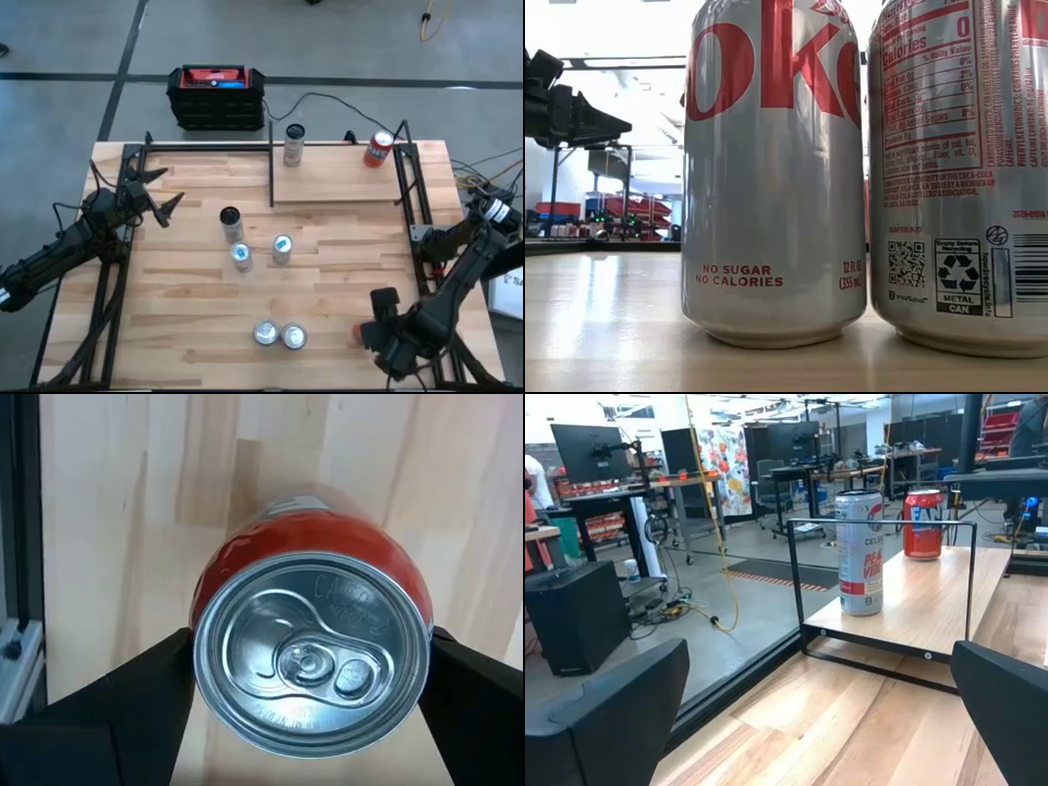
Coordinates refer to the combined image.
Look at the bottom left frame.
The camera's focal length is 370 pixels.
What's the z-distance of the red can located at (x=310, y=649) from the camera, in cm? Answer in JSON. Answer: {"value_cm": 8.9}
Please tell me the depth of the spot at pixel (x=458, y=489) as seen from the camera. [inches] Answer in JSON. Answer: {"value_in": 7.4}
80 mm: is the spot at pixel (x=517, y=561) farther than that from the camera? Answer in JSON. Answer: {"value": true}
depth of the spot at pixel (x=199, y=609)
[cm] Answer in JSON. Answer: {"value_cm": 9.1}
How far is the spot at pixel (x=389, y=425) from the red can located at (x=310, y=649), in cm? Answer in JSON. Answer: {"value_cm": 14.2}
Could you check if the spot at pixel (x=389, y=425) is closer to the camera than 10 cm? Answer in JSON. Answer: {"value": false}
